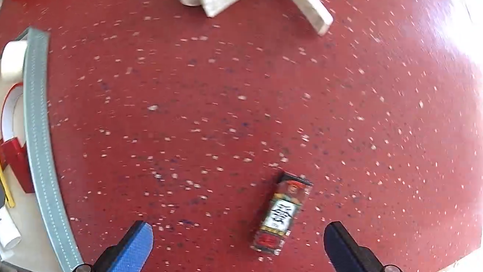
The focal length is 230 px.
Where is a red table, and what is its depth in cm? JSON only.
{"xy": [235, 99], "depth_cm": 17.1}
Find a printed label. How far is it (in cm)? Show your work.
Location: (281, 213)
Endpoints: (274, 229), (285, 200)
Apparent size = sqrt((285 - 274)^2 + (229 - 200)^2) = 31 px
Real size ≈ 2.6 cm
Depth = focal length * real size / apparent size = 230 * 2.6 / 31 = 19.3 cm
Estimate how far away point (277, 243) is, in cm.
18.2
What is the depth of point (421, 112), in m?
0.18
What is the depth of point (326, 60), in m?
0.17
